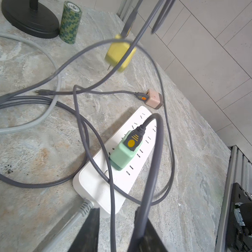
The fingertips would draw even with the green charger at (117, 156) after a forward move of 9.9 cm.
